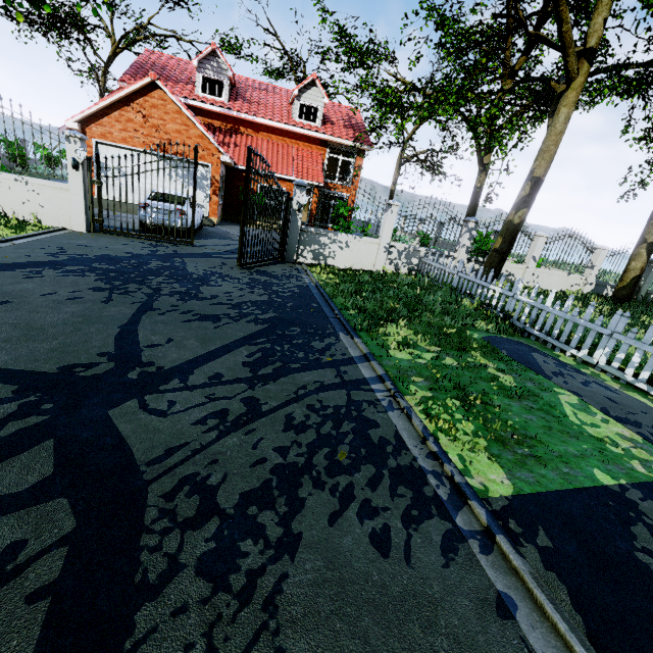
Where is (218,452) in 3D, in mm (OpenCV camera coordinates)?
(-869, 1017, 2635)

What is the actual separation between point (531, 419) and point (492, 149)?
14474 millimetres

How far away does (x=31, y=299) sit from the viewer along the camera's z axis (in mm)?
4648

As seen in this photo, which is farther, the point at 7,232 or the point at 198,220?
the point at 198,220

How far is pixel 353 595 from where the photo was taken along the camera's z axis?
6.04 ft

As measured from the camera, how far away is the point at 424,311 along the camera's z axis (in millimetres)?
7648

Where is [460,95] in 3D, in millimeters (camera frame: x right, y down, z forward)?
(5236, -9019, 12742)

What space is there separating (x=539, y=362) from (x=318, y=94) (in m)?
22.4

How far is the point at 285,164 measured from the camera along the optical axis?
20812 millimetres

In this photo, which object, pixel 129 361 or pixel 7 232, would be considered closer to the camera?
pixel 129 361

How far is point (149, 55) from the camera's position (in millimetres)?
21766

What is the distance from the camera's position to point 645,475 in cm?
326

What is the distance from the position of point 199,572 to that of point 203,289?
5.50 metres

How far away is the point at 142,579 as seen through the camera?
1.72 meters

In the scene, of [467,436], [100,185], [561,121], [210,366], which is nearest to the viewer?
[467,436]

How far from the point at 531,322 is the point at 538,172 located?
643 cm

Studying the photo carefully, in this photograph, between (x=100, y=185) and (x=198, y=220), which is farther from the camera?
(x=198, y=220)

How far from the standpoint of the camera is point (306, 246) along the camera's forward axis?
11344mm

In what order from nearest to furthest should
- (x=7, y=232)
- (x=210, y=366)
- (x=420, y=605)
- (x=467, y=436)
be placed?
1. (x=420, y=605)
2. (x=467, y=436)
3. (x=210, y=366)
4. (x=7, y=232)

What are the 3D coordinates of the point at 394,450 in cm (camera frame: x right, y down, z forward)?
(64, 117, 309)

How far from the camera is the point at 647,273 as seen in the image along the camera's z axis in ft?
49.1

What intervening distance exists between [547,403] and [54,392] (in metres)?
5.62

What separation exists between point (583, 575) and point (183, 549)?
261 centimetres
